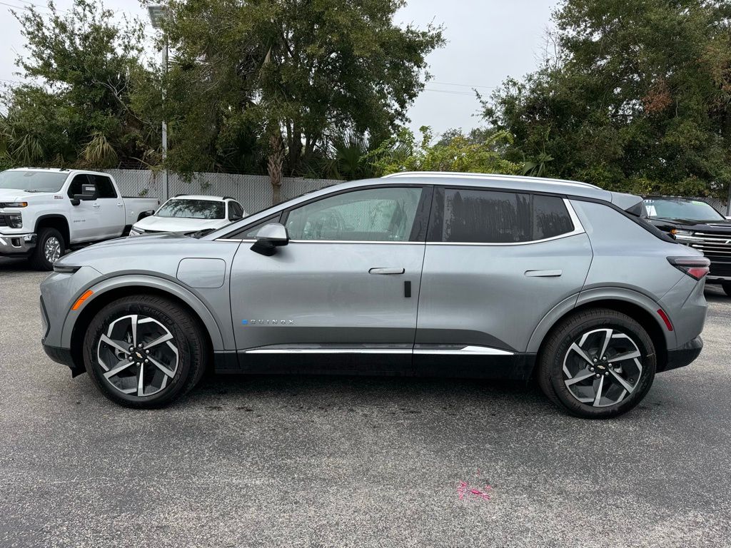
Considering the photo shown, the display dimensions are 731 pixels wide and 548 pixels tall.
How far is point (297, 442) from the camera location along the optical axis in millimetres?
3416

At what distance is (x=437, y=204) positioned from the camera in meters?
3.84

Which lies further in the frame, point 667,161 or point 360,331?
point 667,161

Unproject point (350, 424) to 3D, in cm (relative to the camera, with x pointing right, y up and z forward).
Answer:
(-10, -101, 369)

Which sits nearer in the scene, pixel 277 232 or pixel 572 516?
pixel 572 516

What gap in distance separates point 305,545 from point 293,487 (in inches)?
19.2

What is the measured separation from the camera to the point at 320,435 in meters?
3.51

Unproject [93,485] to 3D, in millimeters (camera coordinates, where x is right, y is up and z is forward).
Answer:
(-1407, -1093, 2844)

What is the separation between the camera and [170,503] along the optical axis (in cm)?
271

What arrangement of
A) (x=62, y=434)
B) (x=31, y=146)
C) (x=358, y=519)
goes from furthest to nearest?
(x=31, y=146) > (x=62, y=434) > (x=358, y=519)

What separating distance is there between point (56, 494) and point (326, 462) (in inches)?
54.6

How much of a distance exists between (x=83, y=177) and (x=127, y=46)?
10823 mm

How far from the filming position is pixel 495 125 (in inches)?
870

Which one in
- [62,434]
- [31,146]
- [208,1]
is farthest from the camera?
[31,146]

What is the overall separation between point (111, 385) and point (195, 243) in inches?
44.2

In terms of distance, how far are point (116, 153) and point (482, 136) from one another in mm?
13502

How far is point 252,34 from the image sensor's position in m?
13.7

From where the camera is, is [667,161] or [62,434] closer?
[62,434]

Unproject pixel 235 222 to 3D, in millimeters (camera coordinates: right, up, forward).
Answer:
(-916, 361, 3891)

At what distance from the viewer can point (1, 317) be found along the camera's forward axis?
6.48 m

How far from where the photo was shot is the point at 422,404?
407 cm

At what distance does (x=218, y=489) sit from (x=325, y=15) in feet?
41.1

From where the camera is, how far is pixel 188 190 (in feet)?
64.2
